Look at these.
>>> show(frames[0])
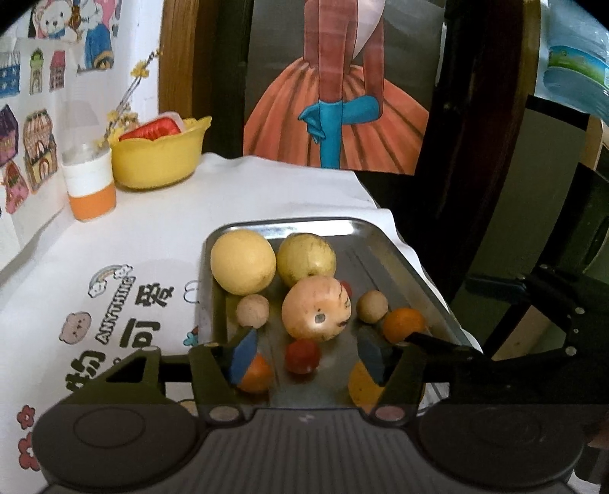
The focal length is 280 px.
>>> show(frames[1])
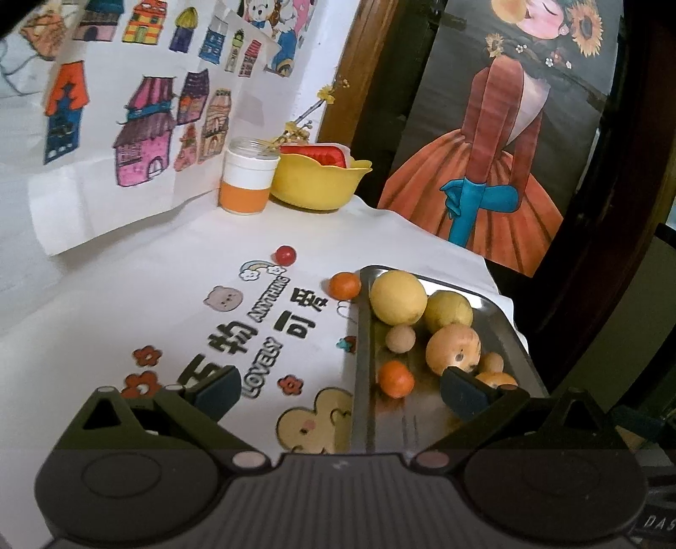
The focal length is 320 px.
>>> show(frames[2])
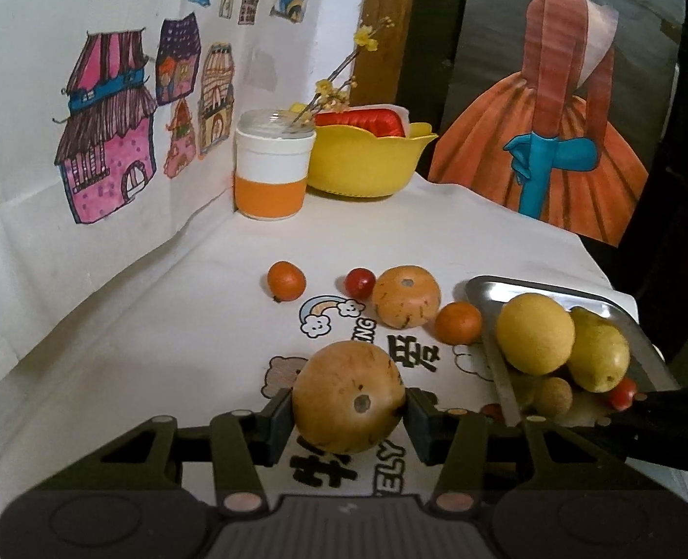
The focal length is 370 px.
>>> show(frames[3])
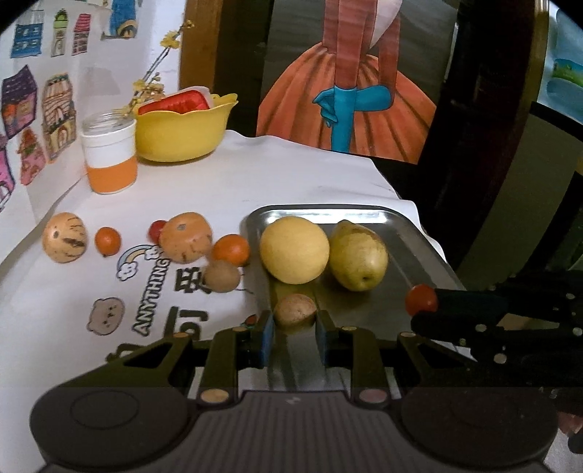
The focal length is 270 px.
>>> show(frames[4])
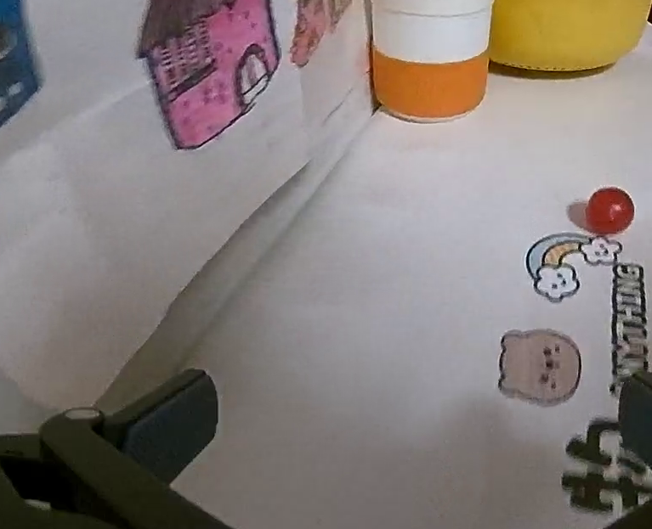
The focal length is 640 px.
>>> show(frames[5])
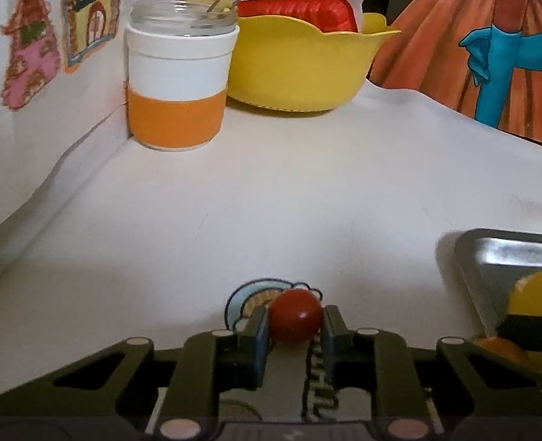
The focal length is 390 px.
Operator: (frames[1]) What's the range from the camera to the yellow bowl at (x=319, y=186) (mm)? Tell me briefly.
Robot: Roughly 486 mm.
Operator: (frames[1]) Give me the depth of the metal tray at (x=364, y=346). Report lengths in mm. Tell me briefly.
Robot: That's 257 mm.
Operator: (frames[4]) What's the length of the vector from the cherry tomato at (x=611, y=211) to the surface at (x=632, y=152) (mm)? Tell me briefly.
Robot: Best guess: 99 mm.
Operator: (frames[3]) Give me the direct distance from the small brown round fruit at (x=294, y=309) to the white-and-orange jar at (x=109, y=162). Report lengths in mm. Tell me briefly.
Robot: 309 mm
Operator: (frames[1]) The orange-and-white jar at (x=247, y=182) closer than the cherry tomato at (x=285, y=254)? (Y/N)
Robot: N
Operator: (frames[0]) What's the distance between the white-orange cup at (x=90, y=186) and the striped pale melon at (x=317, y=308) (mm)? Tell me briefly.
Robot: 350 mm
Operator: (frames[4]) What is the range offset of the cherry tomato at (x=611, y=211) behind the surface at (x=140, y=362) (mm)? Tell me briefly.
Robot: 58 mm behind.
